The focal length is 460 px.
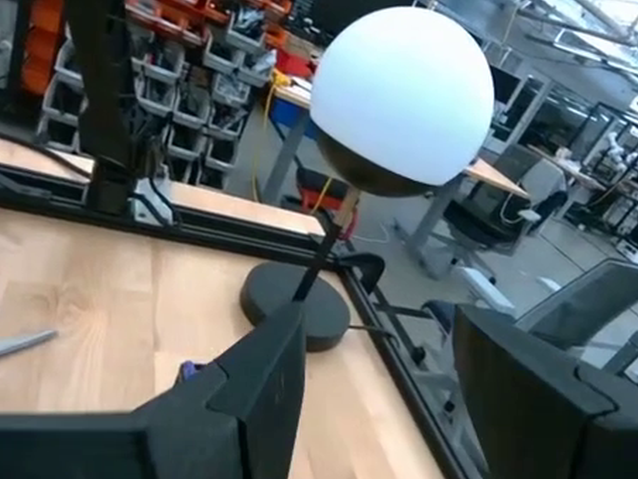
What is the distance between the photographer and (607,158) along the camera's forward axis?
16.879 feet

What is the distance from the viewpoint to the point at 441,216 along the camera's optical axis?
128.58 inches

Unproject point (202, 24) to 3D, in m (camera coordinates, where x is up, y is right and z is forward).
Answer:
(0.936, -0.506, 1.994)

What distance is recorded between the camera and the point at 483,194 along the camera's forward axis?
3387mm

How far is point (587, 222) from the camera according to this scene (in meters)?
5.25

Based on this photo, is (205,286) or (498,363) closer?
(498,363)

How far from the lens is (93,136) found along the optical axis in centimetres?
53.1

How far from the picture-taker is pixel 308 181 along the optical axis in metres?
2.56

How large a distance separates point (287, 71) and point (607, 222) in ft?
14.83

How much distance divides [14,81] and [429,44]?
2499 mm

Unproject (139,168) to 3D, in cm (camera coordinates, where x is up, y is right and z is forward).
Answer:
(9.1, -23.1, 59.2)

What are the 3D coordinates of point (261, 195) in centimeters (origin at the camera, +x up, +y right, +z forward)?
(26.1, -33.8, 272.9)

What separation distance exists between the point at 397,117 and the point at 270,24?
6.132 feet

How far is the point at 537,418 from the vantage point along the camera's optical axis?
0.222 feet

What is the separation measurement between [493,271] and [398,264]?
0.84 m

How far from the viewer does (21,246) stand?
509 millimetres

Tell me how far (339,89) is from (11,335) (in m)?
0.38

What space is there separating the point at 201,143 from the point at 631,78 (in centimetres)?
518.9

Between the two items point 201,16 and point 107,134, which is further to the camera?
point 201,16

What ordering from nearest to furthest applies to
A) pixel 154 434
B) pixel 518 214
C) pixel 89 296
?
1. pixel 154 434
2. pixel 89 296
3. pixel 518 214

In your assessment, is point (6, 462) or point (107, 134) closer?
point (6, 462)

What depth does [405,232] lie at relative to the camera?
355.3 centimetres

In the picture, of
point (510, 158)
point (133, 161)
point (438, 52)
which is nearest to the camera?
point (438, 52)
